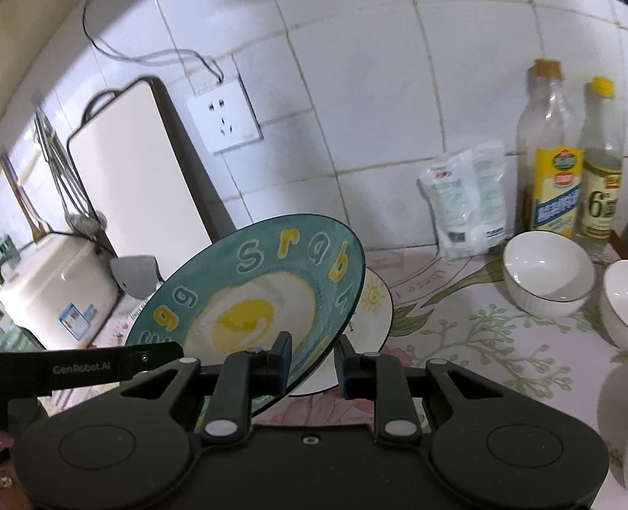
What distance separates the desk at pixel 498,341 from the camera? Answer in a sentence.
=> From where the picture was taken, the desk at pixel 498,341 is about 10.9 inches away.
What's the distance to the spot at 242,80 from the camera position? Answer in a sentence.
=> The spot at 242,80 lies at roughly 13.5 inches from the camera.
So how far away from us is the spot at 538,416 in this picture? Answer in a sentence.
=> Measured from the camera, the spot at 538,416 is 1.9 inches away.
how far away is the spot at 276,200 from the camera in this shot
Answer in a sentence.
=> Seen from the camera, the spot at 276,200 lies at a depth of 17.9 inches.
